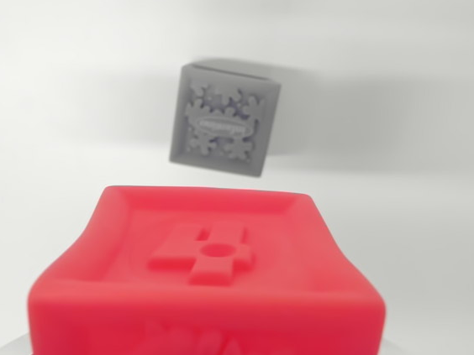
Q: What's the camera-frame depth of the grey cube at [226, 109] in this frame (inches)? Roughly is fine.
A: 9 inches
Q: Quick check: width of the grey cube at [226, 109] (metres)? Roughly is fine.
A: 0.05 metres
